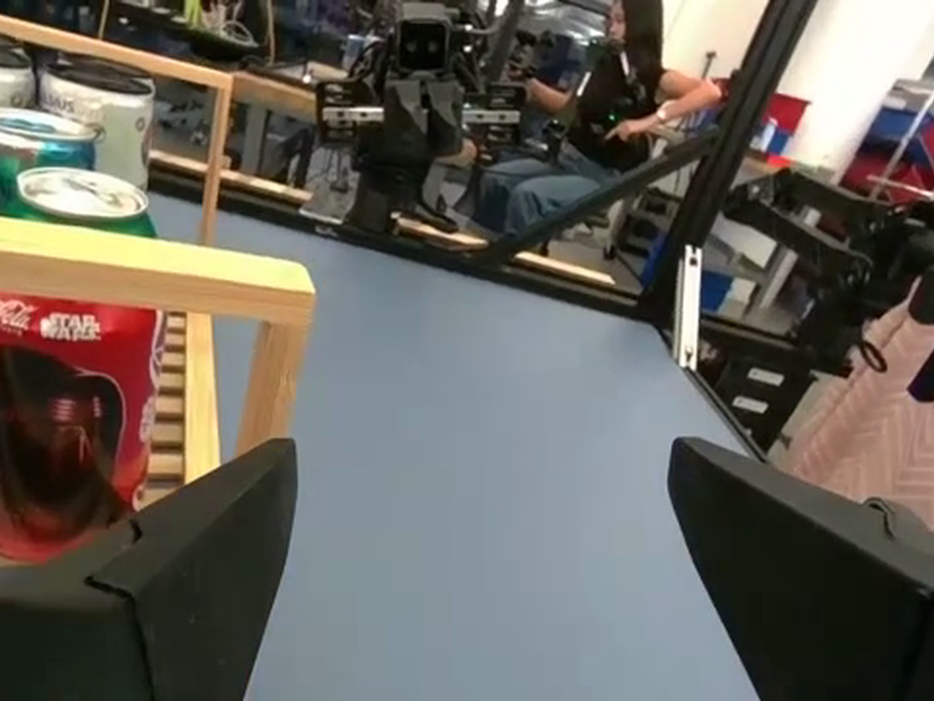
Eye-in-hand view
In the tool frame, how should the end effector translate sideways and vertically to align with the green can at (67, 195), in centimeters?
Move 16.4 centimeters to the left and 2.8 centimeters up.
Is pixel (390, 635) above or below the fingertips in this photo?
In the photo, pixel (390, 635) is below the fingertips.
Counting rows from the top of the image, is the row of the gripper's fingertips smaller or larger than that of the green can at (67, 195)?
The row number is larger for the gripper's fingertips.
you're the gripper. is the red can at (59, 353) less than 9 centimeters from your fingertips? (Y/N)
N.
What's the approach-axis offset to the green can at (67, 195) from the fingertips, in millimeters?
The green can at (67, 195) is 177 millimeters ahead.
